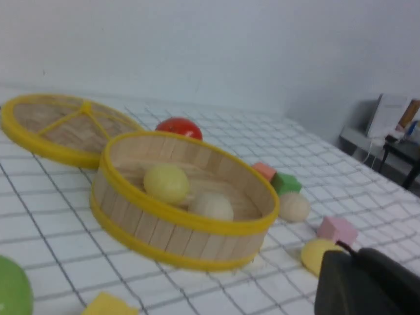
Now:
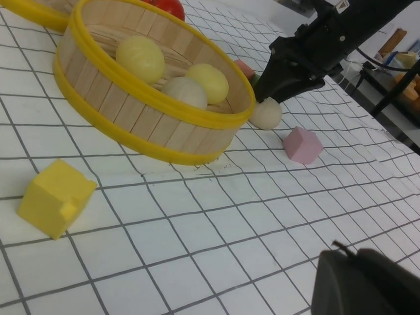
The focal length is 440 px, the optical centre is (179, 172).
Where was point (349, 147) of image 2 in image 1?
[385, 224]
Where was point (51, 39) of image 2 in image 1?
[86, 177]
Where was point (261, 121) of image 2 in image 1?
[291, 214]
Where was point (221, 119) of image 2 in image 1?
[248, 225]
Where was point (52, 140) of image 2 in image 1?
[94, 270]
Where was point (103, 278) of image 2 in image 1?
out of view
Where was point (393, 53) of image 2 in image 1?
[413, 123]
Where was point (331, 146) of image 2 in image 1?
[367, 227]
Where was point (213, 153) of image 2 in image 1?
[248, 256]
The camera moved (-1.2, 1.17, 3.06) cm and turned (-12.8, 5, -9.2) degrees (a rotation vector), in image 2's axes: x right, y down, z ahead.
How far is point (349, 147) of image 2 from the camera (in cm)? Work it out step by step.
In image 1: (385, 224)
Lens distortion: small
Without the rotation = (385, 224) rotated by (12.8, -5, 9.2) degrees = (336, 154)
Parallax in x = 336 - 349 = -13 px
Pixels from centre = 336 - 179 = 157 px
Depth = (focal length · move right - pixels from centre · move ahead) / parallax = (440 · (-1.2) - 157 · 3.06) / (-13) = (-528 - 480.42) / (-13) = -1008.42 / (-13) = 77.6 cm
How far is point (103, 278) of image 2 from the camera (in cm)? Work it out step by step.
In image 1: out of view, so can't triangulate
Depth ≈ 30.3 cm
